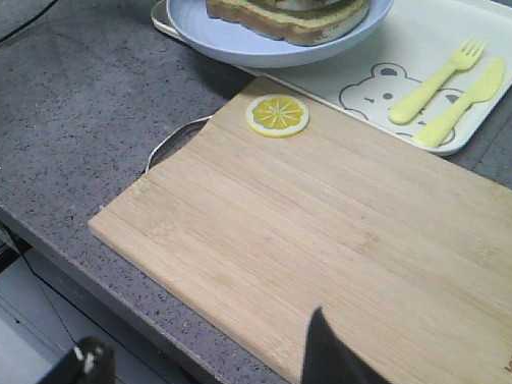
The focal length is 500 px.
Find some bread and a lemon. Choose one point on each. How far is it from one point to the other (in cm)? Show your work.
Bread: pixel (310, 25), depth ≈ 48.1 cm
Lemon: pixel (276, 114), depth ≈ 46.7 cm
Gap in the image plane ≈ 9.4 cm
Depth gap = 48.1 − 46.7 = 1.4 cm
Total distance = √(gap in the image plane² + depth gap²) = √(9.4² + 1.4²) = 9.5 cm
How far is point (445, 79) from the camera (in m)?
0.50
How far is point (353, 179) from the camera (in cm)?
42.1
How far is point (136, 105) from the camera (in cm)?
51.1
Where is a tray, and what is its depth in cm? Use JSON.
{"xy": [359, 81], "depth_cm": 51.5}
